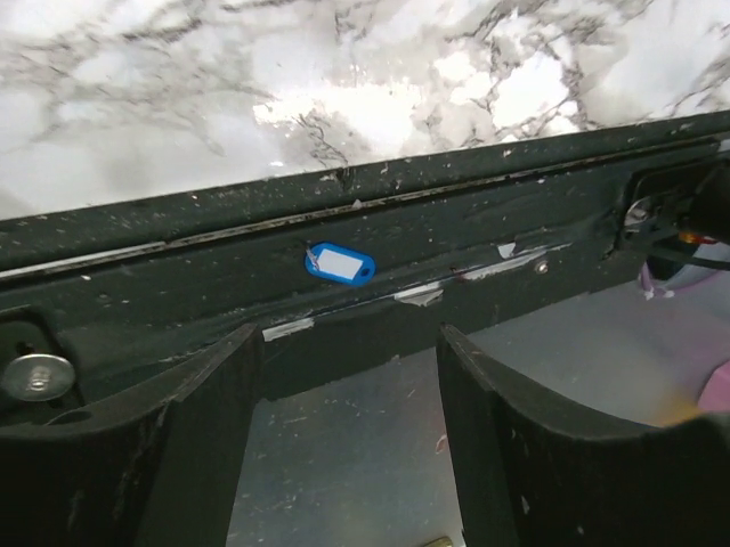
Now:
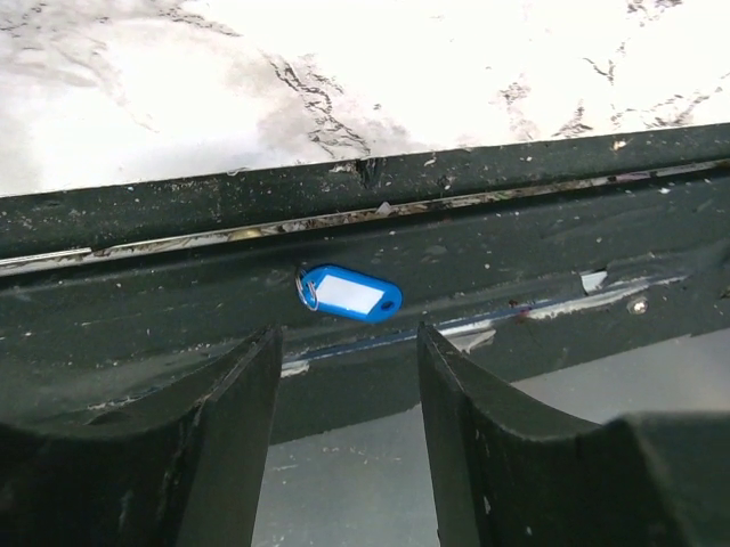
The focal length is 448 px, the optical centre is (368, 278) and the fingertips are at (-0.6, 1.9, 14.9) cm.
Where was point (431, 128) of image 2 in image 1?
[384, 145]
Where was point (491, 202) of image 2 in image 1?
[427, 196]
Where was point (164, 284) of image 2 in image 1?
[217, 260]
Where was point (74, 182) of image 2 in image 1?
[168, 190]
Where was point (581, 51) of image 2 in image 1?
[467, 95]
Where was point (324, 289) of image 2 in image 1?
[323, 260]
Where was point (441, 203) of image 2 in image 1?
[394, 199]
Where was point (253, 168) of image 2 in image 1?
[276, 175]
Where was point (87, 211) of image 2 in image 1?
[164, 213]
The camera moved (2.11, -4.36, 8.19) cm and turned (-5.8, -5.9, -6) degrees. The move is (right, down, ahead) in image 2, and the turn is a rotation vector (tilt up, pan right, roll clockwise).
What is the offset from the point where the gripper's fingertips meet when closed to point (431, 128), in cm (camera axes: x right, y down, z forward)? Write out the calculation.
Same point in image 1: (384, 145)
Lens distortion: small
Corrected for the turn = (384, 145) rotated by (5.8, 5.9, 6) degrees = (449, 97)
Disparity in y = 97 − 128 = -31 px
Pixels from centre = 97 − 278 = -181 px
Depth = (focal length × move down − pixels from centre × move ahead) / disparity = (448 × (-4.36) − (-181) × 8.19) / (-31) = (-1953.28 − (-1482.39)) / (-31) = -470.89 / (-31) = 15.2 cm
Right of the camera = (x − centre x) × depth / focal length = (431 − 368) × 15.2 / 448 = 2.1 cm
Down from the camera = (y − centre y) × depth / focal length = (128 − 278) × 15.2 / 448 = -5.1 cm
Offset = (right, down, depth) − fingertips = (2.1, -5.1, 15.2) − (-0.6, 1.9, 14.9) = (2.7, -7.0, 0.3) cm
Between the fingers? no
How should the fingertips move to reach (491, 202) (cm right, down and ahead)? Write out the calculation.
Same point in image 1: (427, 196)
Lens distortion: small
Corrected for the turn = (427, 196) rotated by (5.8, 5.9, 6) degrees = (488, 155)
Disparity in y = 155 − 202 = -47 px
Pixels from centre = 155 − 278 = -123 px
Depth = (focal length × move down − pixels from centre × move ahead) / disparity = (448 × (-4.36) − (-123) × 8.19) / (-47) = (-1953.28 − (-1007.37)) / (-47) = -945.91 / (-47) = 20.1 cm
Right of the camera = (x − centre x) × depth / focal length = (491 − 368) × 20.1 / 448 = 5.5 cm
Down from the camera = (y − centre y) × depth / focal length = (202 − 278) × 20.1 / 448 = -3.4 cm
Offset = (right, down, depth) − fingertips = (5.5, -3.4, 20.1) − (-0.6, 1.9, 14.9) = (6.1, -5.3, 5.2) cm
Between the fingers? no
